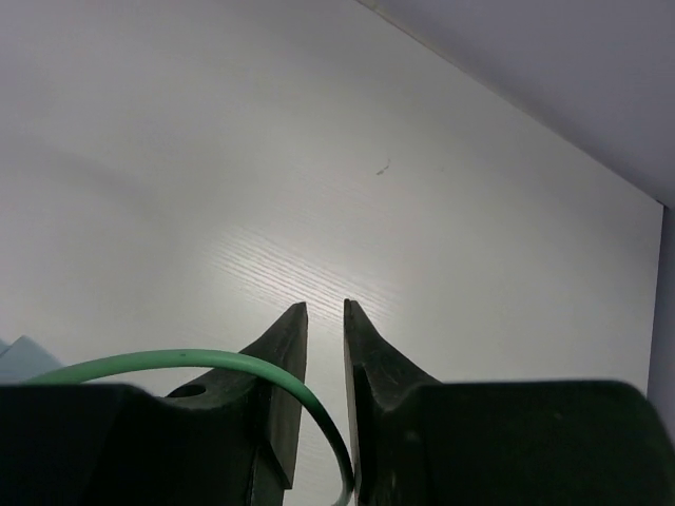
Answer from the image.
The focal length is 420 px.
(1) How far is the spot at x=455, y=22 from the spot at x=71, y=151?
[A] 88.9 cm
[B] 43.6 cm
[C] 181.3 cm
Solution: [B]
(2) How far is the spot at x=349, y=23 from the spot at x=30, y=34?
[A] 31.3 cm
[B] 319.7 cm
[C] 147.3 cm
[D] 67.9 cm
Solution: [A]
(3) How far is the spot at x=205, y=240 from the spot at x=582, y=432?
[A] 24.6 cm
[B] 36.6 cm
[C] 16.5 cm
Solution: [B]
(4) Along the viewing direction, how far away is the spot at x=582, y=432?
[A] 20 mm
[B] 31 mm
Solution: [B]
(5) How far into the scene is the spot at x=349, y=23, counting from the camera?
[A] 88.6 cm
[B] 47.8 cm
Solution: [B]
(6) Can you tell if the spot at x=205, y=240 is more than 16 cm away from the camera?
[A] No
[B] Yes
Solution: [B]
